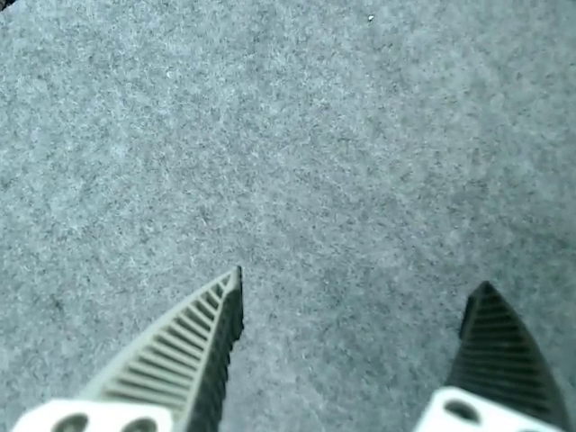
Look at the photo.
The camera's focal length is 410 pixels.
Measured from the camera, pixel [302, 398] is 166mm away.
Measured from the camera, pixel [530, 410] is 71mm away.
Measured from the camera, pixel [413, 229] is 167mm away.
